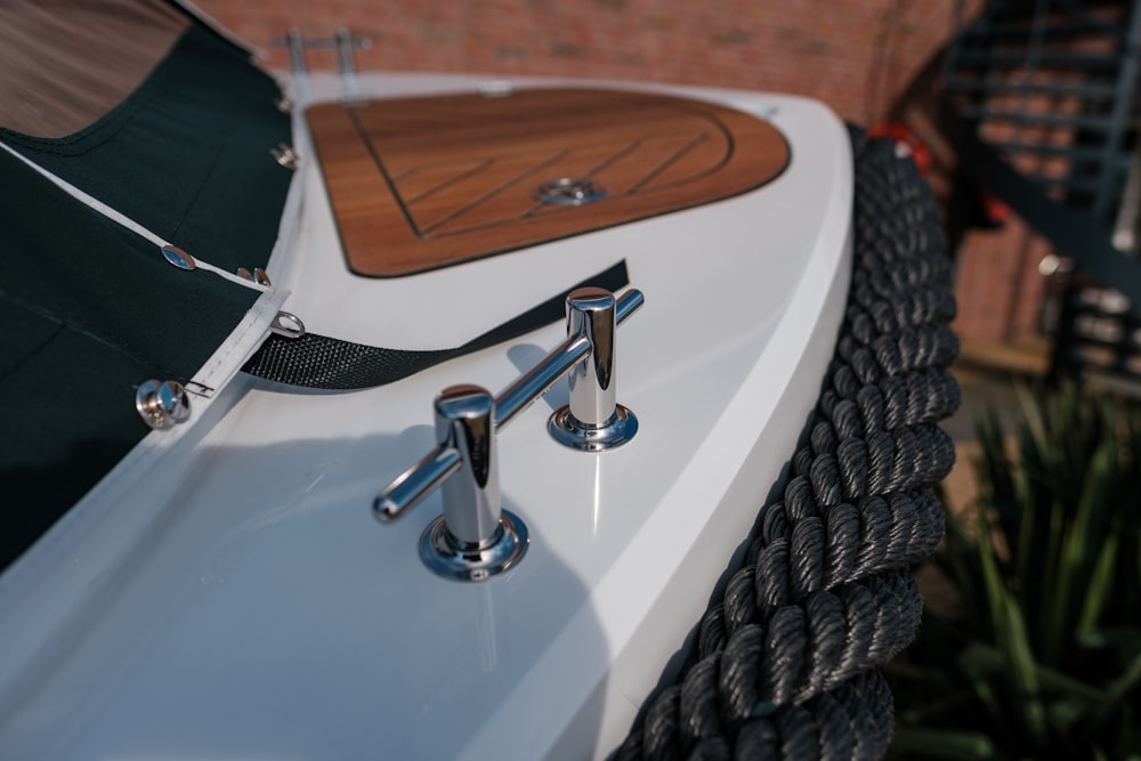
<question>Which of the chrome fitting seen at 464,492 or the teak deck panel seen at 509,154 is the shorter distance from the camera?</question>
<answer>the chrome fitting</answer>
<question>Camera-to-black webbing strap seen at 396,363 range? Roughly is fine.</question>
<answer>~0.50 meters</answer>
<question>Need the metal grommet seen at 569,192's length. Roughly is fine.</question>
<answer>~0.06 meters</answer>
